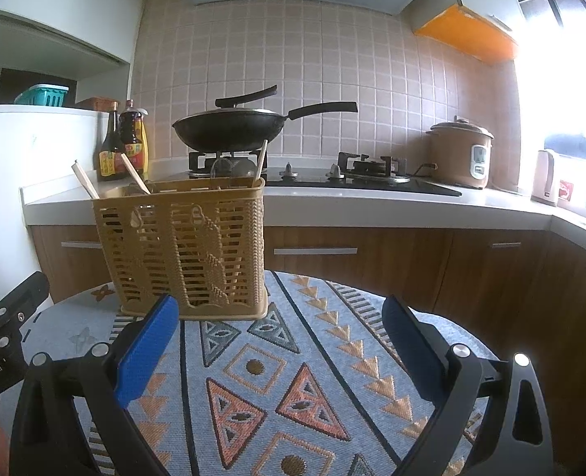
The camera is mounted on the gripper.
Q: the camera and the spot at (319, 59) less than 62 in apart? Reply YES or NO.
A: YES
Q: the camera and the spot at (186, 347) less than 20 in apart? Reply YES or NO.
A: YES
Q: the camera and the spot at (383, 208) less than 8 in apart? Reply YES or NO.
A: NO
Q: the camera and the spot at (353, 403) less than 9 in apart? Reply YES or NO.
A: YES
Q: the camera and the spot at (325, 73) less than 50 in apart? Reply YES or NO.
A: YES
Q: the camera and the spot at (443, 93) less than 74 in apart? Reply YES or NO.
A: YES
